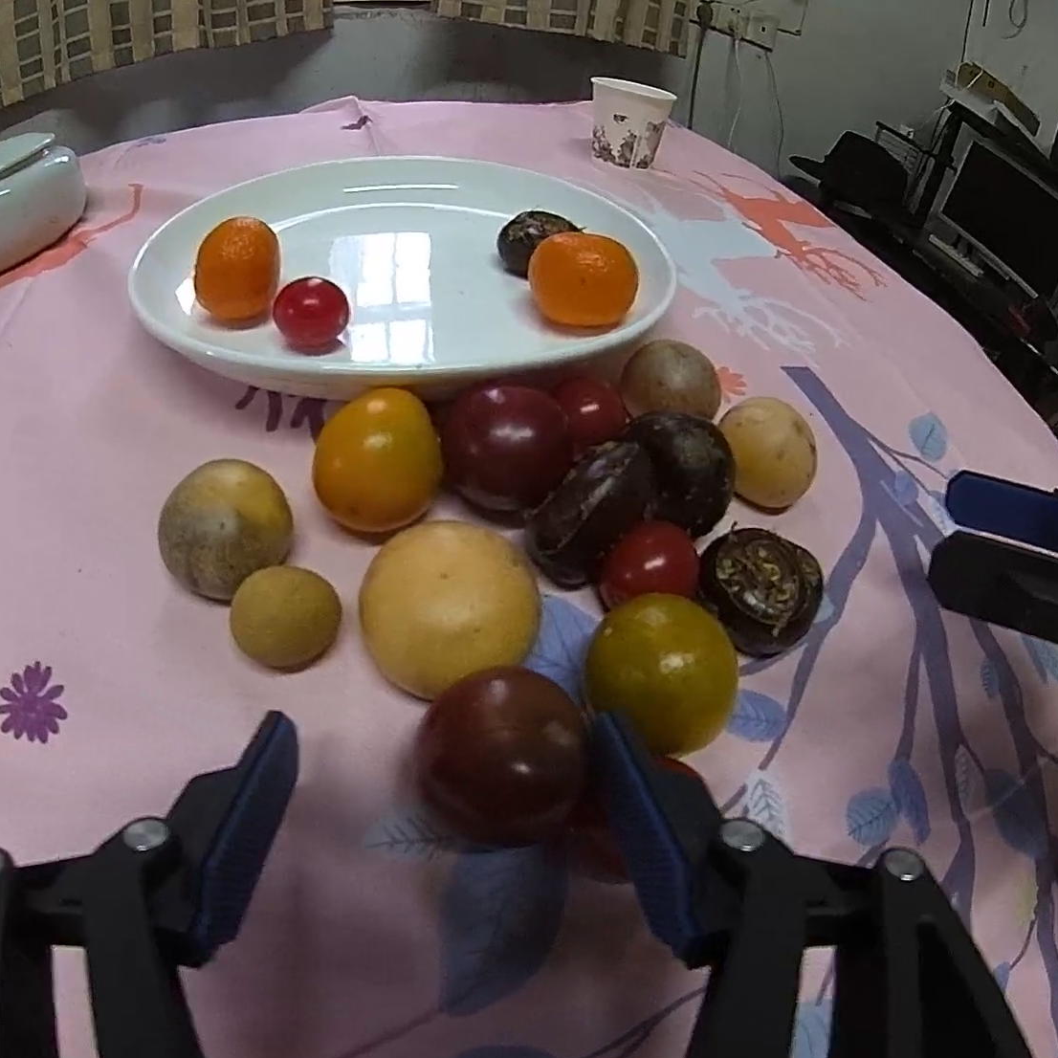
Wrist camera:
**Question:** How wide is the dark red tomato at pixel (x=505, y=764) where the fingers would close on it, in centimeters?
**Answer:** roughly 3.6 cm

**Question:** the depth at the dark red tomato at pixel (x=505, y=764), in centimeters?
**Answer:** roughly 11.0 cm

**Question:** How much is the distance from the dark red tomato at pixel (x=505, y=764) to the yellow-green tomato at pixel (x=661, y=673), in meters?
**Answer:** roughly 0.041 m

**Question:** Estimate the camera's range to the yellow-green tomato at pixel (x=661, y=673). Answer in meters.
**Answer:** roughly 0.123 m

